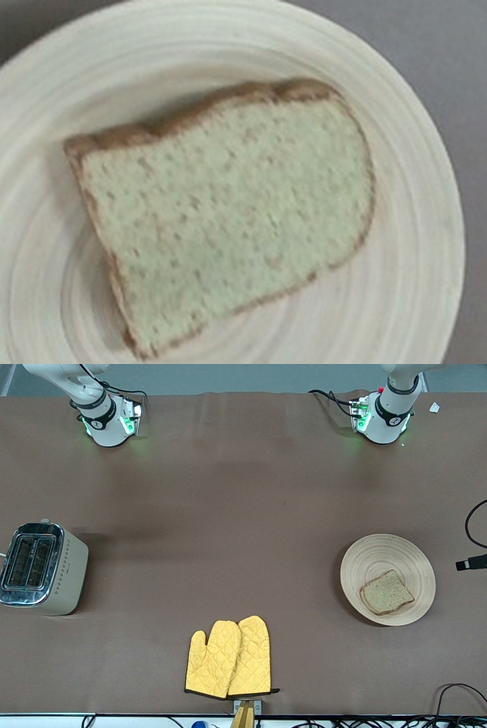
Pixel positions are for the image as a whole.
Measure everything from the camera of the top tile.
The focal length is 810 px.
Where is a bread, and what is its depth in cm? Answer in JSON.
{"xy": [223, 215], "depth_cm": 39.3}
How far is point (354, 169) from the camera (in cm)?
40.3
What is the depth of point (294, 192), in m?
0.40
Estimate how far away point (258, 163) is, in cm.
38.6
